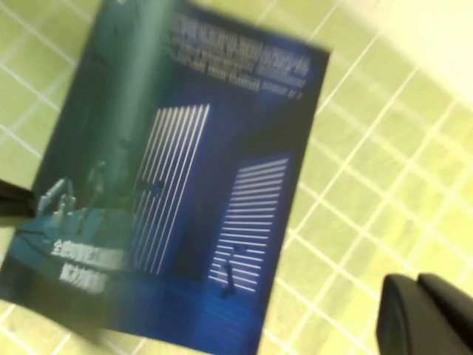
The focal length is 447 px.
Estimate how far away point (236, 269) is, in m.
0.38
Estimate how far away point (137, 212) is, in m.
0.37
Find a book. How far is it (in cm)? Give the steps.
Position in the image: (193, 192)
Endpoints: (121, 331), (230, 18)
Size in the image = √((230 − 121)² + (331 − 18)²) = 331 px
Physical size ≈ 29.0 cm
Depth = focal length × physical size ÷ size in the image = 447 × 29.0 ÷ 331 = 39.2 cm
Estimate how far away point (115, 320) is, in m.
0.35
